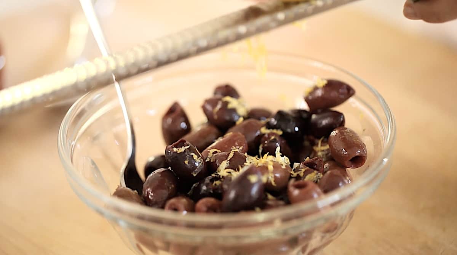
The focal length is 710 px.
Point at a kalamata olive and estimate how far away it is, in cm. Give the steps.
Pixel: (328, 95)
Opposite edges: (306, 101), (352, 87)
Size in the image = sqrt((352 - 306)^2 + (101 - 87)^2) = 48 px
Physical size ≈ 2.6 cm
Depth = focal length * physical size / size in the image = 710 * 2.6 / 48 = 38.5 cm
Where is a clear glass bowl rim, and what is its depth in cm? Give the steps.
Pixel: (258, 215)
Opposite edges: (73, 188), (389, 158)
Size in the image = sqrt((389 - 73)^2 + (188 - 158)^2) = 317 px
Physical size ≈ 13.4 cm
Depth = focal length * physical size / size in the image = 710 * 13.4 / 317 = 30.0 cm
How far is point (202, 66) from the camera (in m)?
0.444
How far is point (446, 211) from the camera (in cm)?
38.9
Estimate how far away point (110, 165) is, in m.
0.388
